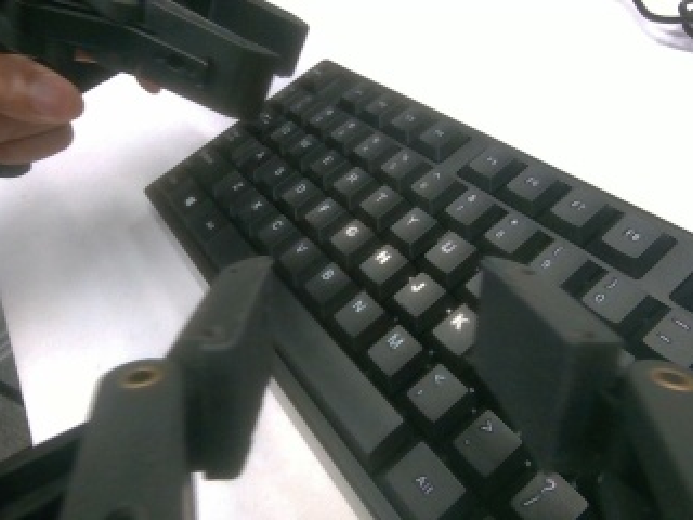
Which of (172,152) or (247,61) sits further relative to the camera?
(172,152)

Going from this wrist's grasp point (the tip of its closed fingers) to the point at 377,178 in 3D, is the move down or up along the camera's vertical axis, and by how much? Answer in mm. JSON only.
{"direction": "up", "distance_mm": 43}

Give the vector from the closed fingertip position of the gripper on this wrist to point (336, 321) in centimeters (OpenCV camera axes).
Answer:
(-0.9, 1.2, 4.7)

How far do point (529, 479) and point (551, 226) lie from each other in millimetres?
82

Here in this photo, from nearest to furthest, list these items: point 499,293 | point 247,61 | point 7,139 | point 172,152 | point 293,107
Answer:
point 499,293, point 247,61, point 7,139, point 293,107, point 172,152

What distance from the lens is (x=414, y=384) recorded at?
142 millimetres

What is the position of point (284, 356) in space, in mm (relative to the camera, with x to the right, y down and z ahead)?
(-21, 33, 162)

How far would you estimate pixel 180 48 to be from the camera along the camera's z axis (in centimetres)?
13.6

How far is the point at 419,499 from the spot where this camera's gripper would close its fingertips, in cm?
5.6

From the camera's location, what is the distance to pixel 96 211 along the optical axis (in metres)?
0.269

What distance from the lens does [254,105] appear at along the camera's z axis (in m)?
0.146

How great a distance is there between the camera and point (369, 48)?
0.297 metres

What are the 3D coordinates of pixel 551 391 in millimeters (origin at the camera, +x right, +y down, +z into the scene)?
(31, 20, 72)

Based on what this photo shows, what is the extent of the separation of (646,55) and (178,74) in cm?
21.9

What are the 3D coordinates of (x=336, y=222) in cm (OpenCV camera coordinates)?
(-0.4, -1.5, 18.6)

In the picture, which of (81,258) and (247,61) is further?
(81,258)

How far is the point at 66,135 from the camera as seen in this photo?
207mm

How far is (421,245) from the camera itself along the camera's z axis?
0.556ft

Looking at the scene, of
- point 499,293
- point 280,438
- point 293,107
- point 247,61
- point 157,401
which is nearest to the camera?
point 157,401

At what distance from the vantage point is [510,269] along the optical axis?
0.298ft

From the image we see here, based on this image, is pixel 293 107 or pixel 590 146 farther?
pixel 293 107

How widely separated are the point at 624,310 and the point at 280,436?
0.115m

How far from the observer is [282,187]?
20.8 cm

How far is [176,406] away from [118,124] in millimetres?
316

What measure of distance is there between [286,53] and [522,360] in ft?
0.548

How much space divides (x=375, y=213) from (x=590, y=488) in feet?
0.362

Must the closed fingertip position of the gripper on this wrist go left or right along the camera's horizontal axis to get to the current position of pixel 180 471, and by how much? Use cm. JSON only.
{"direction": "left", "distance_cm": 2.5}
